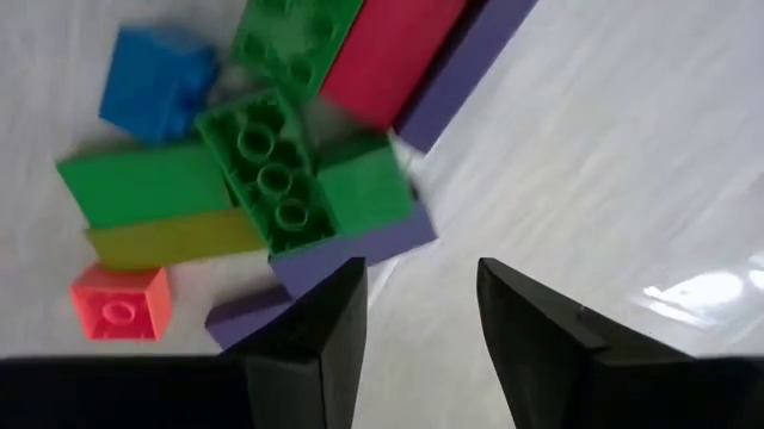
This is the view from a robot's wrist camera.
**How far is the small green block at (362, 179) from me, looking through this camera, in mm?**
142

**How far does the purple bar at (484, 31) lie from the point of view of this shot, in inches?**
4.9

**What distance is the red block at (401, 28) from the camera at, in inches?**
5.1

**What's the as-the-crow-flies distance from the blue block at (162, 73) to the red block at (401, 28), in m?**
0.077

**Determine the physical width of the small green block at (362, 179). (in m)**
0.029

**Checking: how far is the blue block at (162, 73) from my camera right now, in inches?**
4.6

